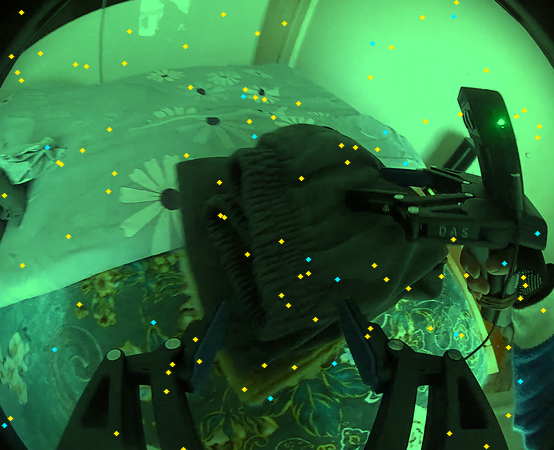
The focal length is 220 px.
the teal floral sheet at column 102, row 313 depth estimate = 23.2 cm
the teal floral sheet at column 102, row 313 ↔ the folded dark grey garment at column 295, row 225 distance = 32.8 cm
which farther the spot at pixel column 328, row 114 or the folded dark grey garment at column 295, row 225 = the spot at pixel column 328, row 114
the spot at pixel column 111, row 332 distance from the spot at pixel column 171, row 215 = 20.8 cm
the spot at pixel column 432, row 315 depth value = 34.0 cm
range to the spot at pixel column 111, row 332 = 22.1 cm
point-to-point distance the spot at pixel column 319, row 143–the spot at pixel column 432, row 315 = 43.1 cm
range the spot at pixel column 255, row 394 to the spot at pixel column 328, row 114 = 73.8 cm
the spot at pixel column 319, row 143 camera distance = 14.7 cm
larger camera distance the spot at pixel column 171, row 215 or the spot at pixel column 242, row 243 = the spot at pixel column 171, row 215
